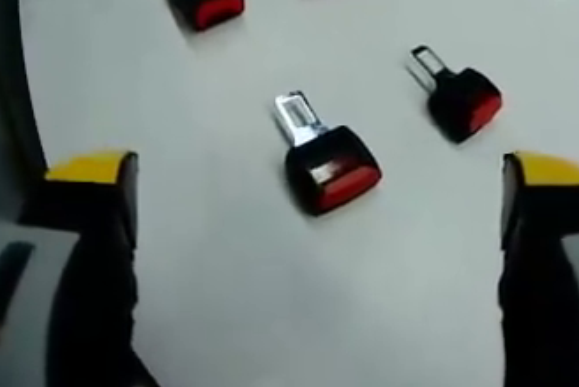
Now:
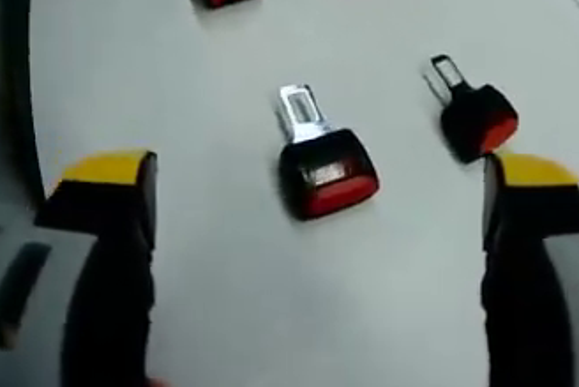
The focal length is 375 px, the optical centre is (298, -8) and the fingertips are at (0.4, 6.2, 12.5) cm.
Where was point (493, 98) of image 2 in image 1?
[475, 79]
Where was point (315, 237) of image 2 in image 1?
[327, 230]
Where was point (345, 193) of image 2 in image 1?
[350, 185]
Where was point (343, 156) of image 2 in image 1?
[341, 152]
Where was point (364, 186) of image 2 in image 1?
[367, 176]
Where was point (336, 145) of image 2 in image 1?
[334, 143]
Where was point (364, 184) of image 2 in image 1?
[367, 175]
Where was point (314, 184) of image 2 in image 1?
[320, 181]
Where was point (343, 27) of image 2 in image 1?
[323, 33]
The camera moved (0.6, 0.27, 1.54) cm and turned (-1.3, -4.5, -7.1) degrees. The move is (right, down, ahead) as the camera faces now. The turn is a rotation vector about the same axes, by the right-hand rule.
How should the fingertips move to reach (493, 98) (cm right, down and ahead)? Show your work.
Same point in image 1: (475, 79)
Lens distortion: too large to triangulate
Depth by eye ≈ 23.5 cm
Right of the camera ≈ 13.9 cm
Down from the camera ≈ 7.6 cm
Offset = (right, down, depth) − fingertips = (13.9, 7.6, 23.5) − (0.4, 6.2, 12.5) = (13.5, 1.4, 11.0) cm
Would closing now pinch that exact spot? no
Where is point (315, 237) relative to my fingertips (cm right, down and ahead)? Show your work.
Same point in image 1: (327, 230)
Lens distortion: too large to triangulate
Depth by eye ≈ 18.3 cm
Right of the camera ≈ 0.9 cm
Down from the camera ≈ 14.2 cm
Offset = (right, down, depth) − fingertips = (0.9, 14.2, 18.3) − (0.4, 6.2, 12.5) = (0.5, 8.0, 5.8) cm
Would closing now pinch that exact spot? no
